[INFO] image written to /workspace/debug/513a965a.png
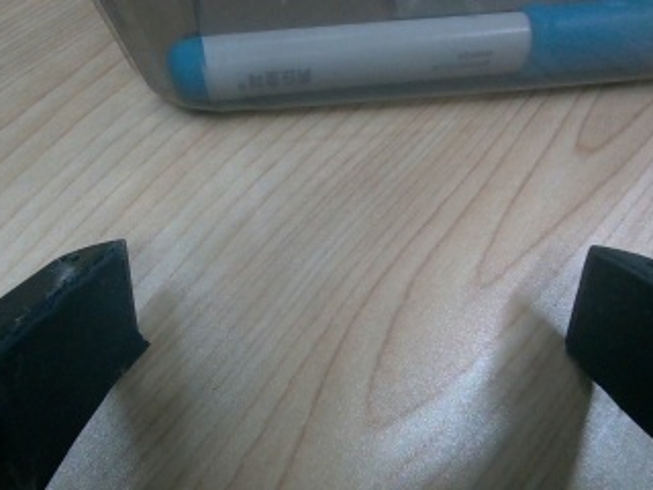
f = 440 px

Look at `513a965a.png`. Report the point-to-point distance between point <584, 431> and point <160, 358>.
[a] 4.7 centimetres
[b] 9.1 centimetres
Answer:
b
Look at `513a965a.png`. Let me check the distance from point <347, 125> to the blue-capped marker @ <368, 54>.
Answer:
2.0 centimetres.
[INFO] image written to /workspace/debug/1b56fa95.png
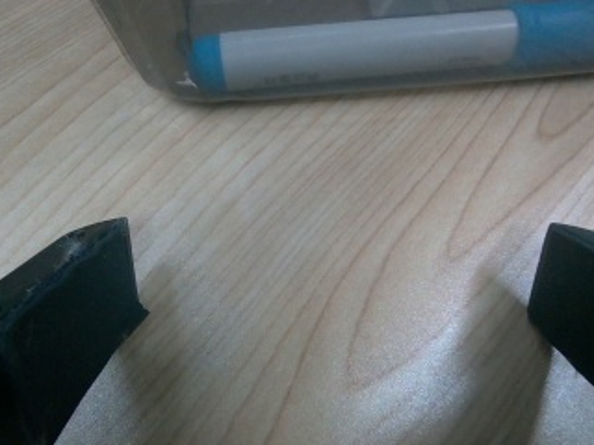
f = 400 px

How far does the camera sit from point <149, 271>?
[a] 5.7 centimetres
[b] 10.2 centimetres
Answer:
b
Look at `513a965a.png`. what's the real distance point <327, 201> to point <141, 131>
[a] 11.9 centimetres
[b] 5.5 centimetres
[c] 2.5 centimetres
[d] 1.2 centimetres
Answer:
b
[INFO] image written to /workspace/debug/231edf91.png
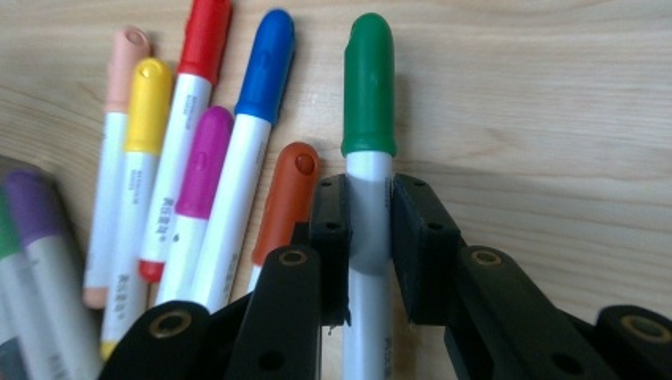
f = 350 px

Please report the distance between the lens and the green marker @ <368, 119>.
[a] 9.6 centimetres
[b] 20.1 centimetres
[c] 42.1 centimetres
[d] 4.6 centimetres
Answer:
a
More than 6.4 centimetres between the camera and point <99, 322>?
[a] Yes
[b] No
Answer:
a
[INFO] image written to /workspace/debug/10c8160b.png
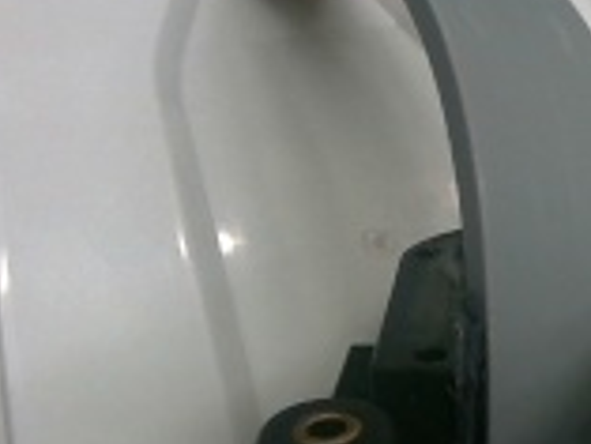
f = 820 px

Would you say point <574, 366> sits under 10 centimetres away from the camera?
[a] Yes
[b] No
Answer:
a
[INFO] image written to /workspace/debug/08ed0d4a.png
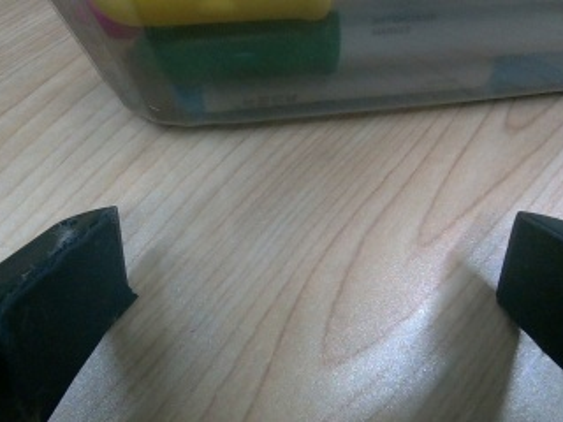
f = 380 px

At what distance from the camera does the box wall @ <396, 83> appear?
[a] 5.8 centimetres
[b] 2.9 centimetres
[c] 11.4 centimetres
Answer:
c
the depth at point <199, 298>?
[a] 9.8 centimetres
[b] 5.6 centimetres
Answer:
a
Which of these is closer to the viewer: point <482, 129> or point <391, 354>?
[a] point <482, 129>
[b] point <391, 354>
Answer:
b
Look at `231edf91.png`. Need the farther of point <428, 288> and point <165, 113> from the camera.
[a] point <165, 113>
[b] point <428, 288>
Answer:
a
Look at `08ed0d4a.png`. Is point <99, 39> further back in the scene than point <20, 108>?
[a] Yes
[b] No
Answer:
b
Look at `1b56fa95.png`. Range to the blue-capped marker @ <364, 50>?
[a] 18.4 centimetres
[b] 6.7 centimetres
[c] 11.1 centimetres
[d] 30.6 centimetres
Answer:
c
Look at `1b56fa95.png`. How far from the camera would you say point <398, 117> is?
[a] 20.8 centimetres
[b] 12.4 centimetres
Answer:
b
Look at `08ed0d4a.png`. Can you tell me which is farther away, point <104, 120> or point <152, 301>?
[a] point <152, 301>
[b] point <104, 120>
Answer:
b
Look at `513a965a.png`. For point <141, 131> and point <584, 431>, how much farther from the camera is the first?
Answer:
2.6 centimetres.
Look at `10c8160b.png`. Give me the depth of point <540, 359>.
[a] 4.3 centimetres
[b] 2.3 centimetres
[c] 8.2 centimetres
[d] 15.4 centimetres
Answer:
c
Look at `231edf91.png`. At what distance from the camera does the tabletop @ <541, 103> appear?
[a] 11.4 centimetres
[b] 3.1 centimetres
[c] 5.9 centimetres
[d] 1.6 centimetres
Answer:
a
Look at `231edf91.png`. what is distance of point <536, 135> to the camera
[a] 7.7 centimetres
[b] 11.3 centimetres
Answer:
b
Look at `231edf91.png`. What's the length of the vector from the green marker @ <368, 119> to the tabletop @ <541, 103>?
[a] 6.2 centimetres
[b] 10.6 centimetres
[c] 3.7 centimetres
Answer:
a
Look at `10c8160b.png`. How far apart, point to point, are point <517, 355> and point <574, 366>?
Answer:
0.7 centimetres.
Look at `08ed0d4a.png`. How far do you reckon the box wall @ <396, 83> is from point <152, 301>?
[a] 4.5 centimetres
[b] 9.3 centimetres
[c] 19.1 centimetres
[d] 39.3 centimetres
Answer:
b
